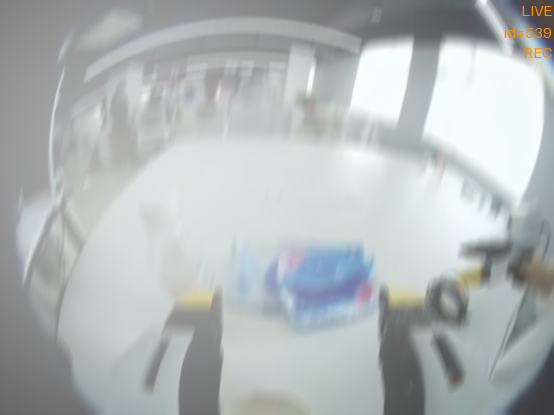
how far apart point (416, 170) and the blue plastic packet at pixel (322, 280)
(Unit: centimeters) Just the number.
100.7
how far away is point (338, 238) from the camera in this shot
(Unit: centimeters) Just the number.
35.9
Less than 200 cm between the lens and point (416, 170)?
Yes.
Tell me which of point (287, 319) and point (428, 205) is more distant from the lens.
point (428, 205)
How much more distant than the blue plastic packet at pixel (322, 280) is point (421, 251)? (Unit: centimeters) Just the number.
12.6
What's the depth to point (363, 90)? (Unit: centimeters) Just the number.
315.6
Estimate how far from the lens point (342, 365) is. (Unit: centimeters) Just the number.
16.6
